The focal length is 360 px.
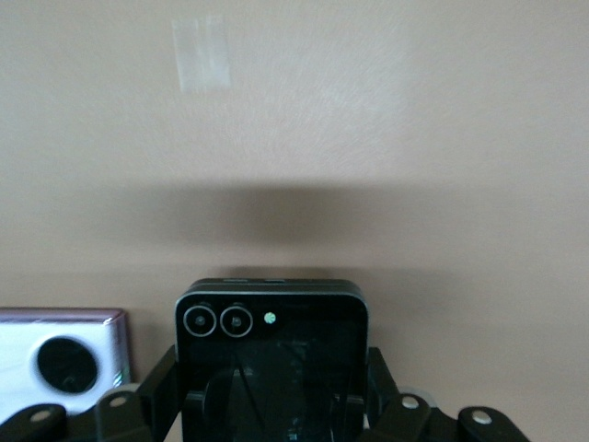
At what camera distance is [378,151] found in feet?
0.55

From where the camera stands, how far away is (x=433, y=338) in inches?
7.27

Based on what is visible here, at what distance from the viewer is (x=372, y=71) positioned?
0.525 ft

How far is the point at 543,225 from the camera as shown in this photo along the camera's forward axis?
174 mm

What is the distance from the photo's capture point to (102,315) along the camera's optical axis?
175 mm

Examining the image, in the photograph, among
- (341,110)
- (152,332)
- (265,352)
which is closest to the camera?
(265,352)

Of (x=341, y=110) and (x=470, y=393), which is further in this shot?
(x=470, y=393)

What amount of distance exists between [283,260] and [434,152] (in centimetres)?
8.8

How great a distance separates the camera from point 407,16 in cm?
15.6

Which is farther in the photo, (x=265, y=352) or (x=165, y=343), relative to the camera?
(x=165, y=343)

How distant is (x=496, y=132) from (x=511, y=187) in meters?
0.03

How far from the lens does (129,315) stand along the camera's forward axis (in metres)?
0.18

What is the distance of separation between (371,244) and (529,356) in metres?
0.11

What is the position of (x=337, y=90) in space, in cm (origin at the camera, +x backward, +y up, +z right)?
(-16.2, 6.1, 1.8)

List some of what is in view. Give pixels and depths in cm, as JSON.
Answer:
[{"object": "small black phone", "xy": [271, 346], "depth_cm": 13.5}]

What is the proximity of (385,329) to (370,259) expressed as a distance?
0.04m

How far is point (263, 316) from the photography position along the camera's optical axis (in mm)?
133

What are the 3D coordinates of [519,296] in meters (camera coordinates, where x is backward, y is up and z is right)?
(-0.180, -0.036, 0.113)
